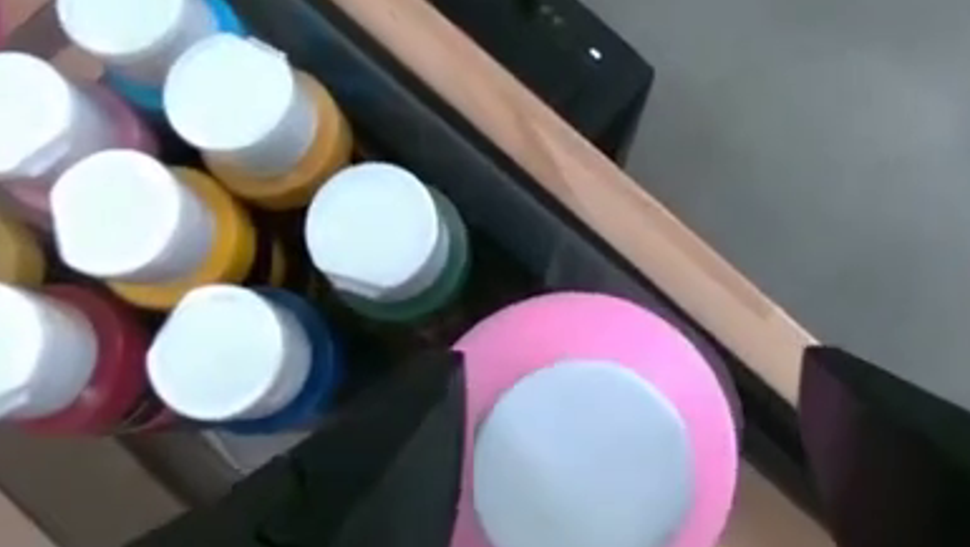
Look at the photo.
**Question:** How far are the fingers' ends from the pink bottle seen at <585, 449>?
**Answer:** about 0.7 in

